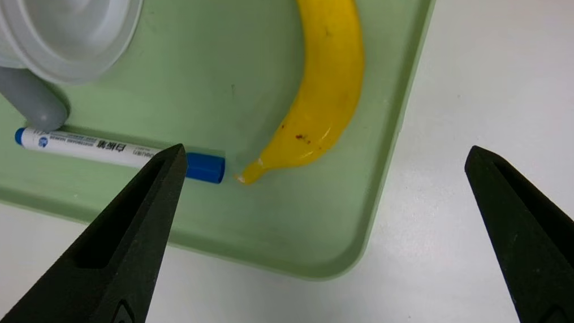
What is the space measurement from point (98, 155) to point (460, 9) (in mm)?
247

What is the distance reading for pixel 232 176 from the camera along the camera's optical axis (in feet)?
0.830

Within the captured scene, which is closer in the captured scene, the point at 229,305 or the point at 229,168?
the point at 229,168

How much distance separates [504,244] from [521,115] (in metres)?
0.166

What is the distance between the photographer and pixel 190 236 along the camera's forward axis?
0.868ft

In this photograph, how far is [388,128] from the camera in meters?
0.236

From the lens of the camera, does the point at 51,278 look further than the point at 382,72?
No

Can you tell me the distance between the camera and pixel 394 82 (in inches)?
9.07

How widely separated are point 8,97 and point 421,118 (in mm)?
268

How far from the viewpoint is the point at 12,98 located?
0.787 ft

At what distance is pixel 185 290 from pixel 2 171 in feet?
0.527

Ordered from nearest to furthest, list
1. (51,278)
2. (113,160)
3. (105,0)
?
(51,278) → (105,0) → (113,160)

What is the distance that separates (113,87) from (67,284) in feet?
0.692

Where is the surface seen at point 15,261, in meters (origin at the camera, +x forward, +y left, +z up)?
(0.286, 0.213, -0.079)

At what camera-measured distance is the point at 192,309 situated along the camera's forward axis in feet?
0.907

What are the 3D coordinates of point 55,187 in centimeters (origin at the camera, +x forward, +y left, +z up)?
(26.9, 16.9, -1.9)

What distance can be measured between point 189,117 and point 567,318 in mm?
224

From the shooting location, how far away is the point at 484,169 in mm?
107

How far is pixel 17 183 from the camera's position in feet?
0.892

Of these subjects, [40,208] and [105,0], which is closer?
[105,0]

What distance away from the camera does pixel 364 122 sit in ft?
0.776

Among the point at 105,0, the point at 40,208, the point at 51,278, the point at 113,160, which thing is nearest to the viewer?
the point at 51,278

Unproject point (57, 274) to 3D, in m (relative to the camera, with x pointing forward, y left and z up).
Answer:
(0.070, 0.044, -0.022)
